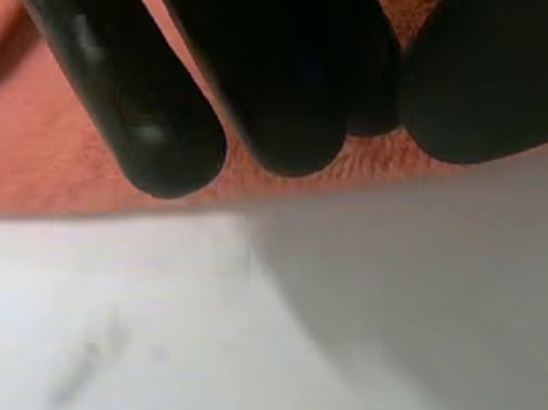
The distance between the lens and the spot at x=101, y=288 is 213 mm.
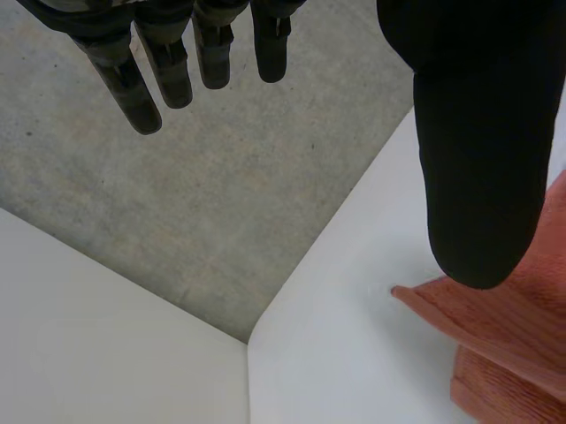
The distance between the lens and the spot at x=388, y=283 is 350 mm.
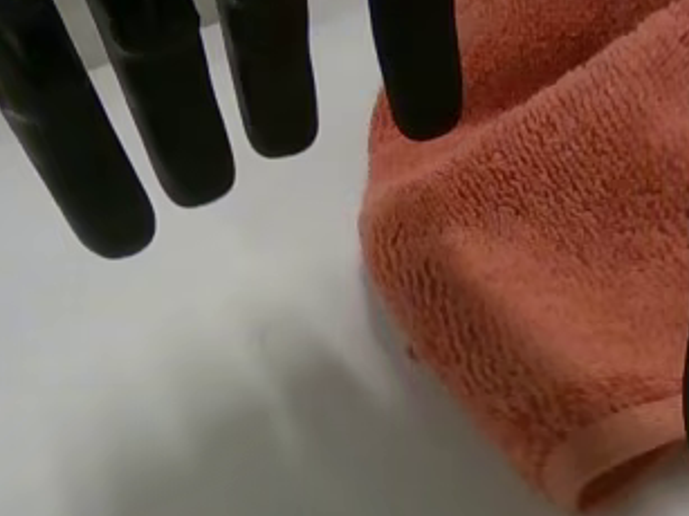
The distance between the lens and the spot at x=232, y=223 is 313 mm.
